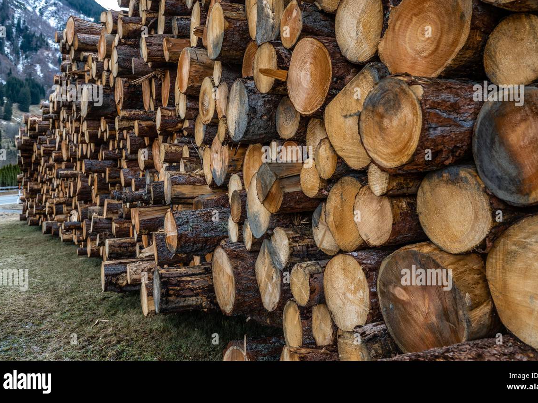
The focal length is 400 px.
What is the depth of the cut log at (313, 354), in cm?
199.6
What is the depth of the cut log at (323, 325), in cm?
212.1
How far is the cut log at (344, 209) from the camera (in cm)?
194.9
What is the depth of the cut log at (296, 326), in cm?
222.9
